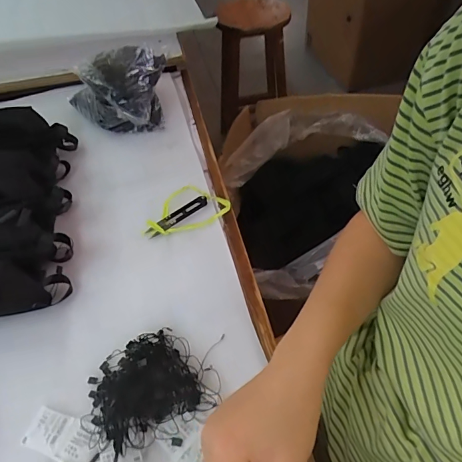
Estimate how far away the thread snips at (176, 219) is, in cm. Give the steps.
Edge pixels: (146, 234), (206, 196)
Physical size ≈ 10.3 cm
Size in pixels = √((206 - 146)² + (234 - 196)²) = 71 px
Focal length ≈ 400 px
Distance = focal length · physical size / size in pixels = 400 · 10.3 / 71 = 58.0 cm
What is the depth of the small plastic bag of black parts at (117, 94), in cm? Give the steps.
Edge pixels: (69, 100), (159, 101)
Physical size ≈ 16.2 cm
Size in pixels = √((159 - 69)² + (101 - 100)²) = 90 px
Distance = focal length · physical size / size in pixels = 400 · 16.2 / 90 = 72.0 cm
